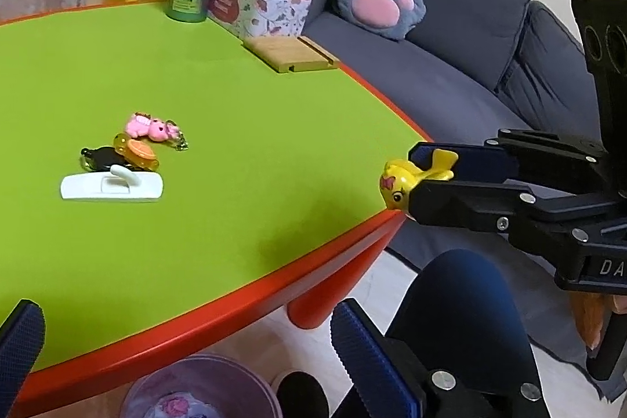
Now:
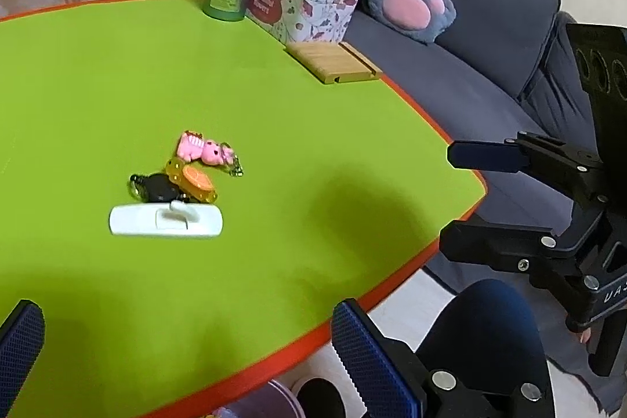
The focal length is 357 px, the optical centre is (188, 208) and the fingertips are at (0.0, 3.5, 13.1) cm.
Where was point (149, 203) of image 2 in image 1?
[96, 172]
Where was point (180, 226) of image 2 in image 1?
[123, 190]
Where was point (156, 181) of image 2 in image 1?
[103, 153]
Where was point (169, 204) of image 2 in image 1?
[113, 171]
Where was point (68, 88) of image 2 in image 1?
[35, 84]
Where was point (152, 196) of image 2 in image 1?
[99, 166]
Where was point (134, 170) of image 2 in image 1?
[85, 145]
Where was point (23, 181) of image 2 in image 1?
out of view
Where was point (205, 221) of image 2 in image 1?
[146, 186]
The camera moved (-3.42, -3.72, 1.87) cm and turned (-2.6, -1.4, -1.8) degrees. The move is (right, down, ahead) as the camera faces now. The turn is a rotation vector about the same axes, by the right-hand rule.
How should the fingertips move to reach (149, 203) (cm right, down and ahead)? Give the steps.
Match in image 1: (96, 172)
Lens distortion: small
Without the rotation = (96, 172) rotated by (2.6, 1.4, 1.8) degrees = (106, 153)
Parallax in y = 153 − 203 = -50 px
Pixels from centre = 153 − 208 = -55 px
Depth = (focal length × move down − pixels from centre × move ahead) / parallax = (357 × (-3.72) − (-55) × 1.87) / (-50) = (-1328.04 − (-102.85)) / (-50) = -1225.19 / (-50) = 24.5 cm
Right of the camera = (x − centre x) × depth / focal length = (149 − 188) × 24.5 / 357 = -2.7 cm
Down from the camera = (y − centre y) × depth / focal length = (203 − 208) × 24.5 / 357 = -0.3 cm
From the fingertips = (right, down, depth) − fingertips = (-2.7, -0.3, 24.5) − (0.0, 3.5, 13.1) = (-2.7, -3.8, 11.4) cm
Between the fingers? no
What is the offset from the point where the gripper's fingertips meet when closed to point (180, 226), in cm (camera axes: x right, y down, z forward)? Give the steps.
Match in image 1: (123, 190)
Lens distortion: small
Without the rotation = (123, 190) rotated by (2.6, 1.4, 1.8) degrees = (133, 172)
Parallax in y = 172 − 226 = -54 px
Pixels from centre = 172 − 208 = -36 px
Depth = (focal length × move down − pixels from centre × move ahead) / parallax = (357 × (-3.72) − (-36) × 1.87) / (-54) = (-1328.04 − (-67.32)) / (-54) = -1260.72 / (-54) = 23.3 cm
Right of the camera = (x − centre x) × depth / focal length = (180 − 188) × 23.3 / 357 = -0.5 cm
Down from the camera = (y − centre y) × depth / focal length = (226 − 208) × 23.3 / 357 = 1.2 cm
From the fingertips = (right, down, depth) − fingertips = (-0.5, 1.2, 23.3) − (0.0, 3.5, 13.1) = (-0.5, -2.3, 10.2) cm
Between the fingers? no
